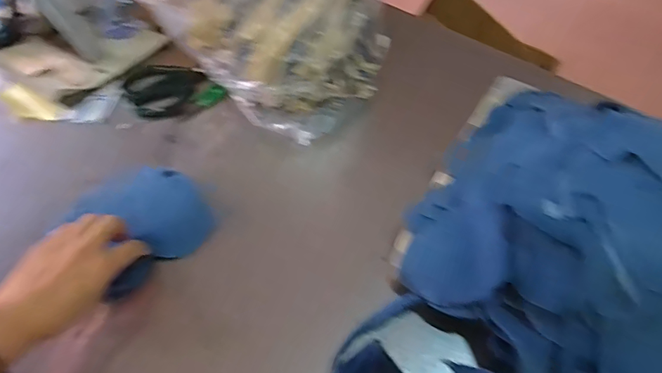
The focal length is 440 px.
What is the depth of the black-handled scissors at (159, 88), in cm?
66.9
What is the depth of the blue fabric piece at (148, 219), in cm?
50.6
